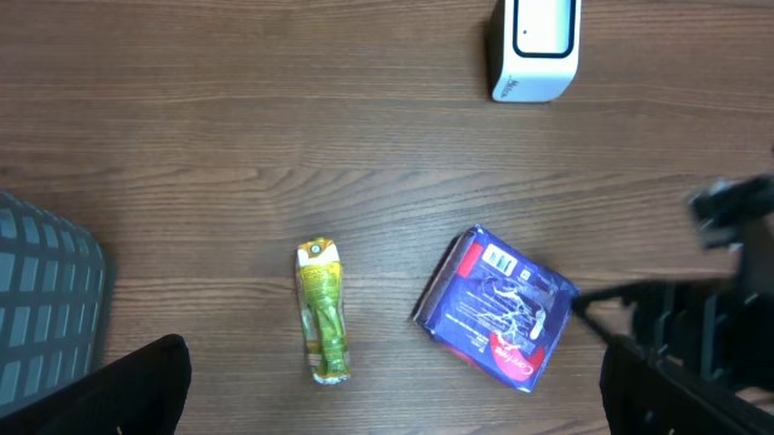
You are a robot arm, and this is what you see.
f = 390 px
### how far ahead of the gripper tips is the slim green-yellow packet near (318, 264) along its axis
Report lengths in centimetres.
24.9

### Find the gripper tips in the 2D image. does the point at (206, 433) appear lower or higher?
lower

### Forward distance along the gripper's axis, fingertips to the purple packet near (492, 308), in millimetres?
238

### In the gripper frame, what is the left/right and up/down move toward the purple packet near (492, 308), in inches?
right 4.0, down 7.0

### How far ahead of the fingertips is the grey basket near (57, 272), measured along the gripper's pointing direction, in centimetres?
19.0

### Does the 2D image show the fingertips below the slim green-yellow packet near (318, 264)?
yes

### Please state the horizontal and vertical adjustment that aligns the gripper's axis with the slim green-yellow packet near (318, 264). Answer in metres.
left 0.068, down 0.133

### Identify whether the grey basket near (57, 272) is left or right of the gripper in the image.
left

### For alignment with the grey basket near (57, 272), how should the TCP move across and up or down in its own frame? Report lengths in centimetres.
left 26.7, down 10.4

